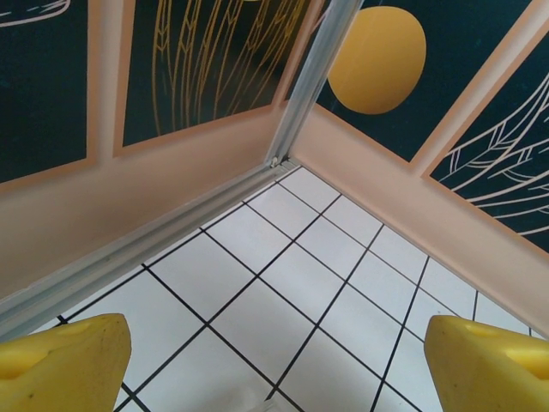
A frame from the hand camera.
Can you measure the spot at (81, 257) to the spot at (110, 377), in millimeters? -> Around 343 mm
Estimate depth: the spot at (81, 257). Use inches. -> Around 14.9 in
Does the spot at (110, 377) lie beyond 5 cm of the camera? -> Yes
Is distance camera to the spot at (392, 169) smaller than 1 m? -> Yes
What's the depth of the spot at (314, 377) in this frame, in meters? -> Around 0.379 m
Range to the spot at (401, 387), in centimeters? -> Around 40.8 cm
